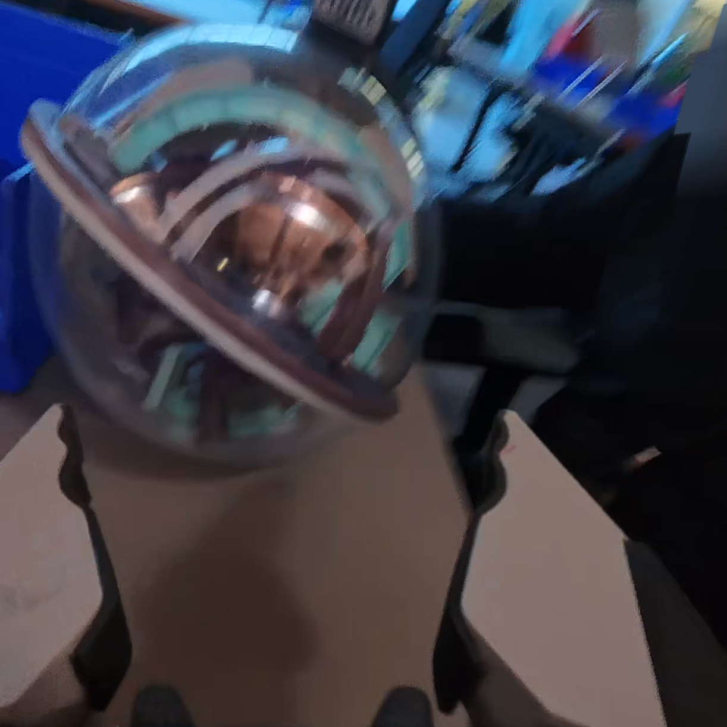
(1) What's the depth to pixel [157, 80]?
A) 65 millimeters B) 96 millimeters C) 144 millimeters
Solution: C
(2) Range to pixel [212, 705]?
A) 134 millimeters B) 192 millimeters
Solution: A
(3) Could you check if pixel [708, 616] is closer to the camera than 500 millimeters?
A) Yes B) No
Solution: A
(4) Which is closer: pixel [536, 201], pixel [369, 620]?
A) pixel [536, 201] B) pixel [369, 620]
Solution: B
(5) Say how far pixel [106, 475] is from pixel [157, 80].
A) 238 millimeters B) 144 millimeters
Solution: B
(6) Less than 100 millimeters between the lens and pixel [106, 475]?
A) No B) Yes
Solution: A
